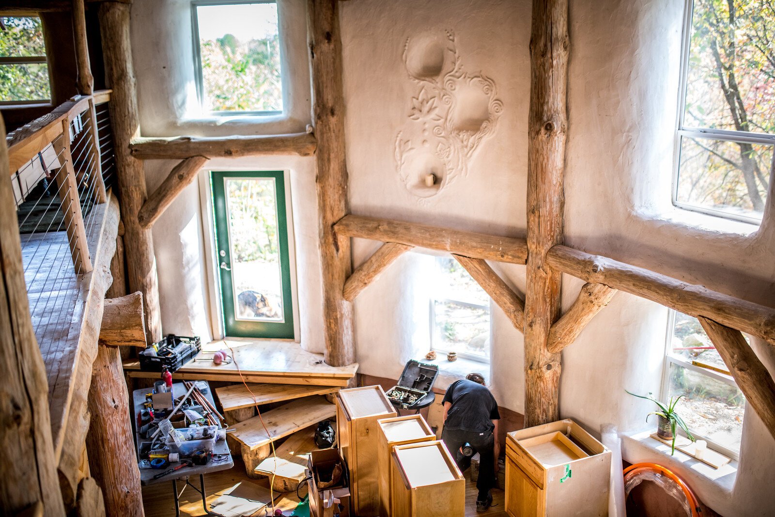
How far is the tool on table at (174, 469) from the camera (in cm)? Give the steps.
Opposite edges: (153, 477), (192, 461)
Physical span ~ 33.4 cm
Span in the image = sqrt((192 - 153)**2 + (477 - 461)**2) = 42 px
Focal length ~ 620 px
Depth = focal length * physical span / span in the image = 620 * 33.4 / 42 = 493.0 cm
